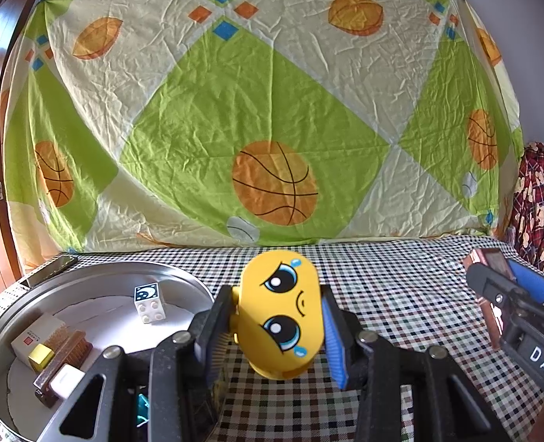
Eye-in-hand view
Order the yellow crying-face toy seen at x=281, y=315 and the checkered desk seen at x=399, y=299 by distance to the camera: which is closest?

The yellow crying-face toy.

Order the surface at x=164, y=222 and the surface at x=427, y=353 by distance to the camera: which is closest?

The surface at x=427, y=353.

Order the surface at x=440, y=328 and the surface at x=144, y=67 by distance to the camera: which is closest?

The surface at x=440, y=328.

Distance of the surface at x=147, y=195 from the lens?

~43.3 centimetres.

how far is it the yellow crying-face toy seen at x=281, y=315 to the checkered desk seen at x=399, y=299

~25.7 centimetres.

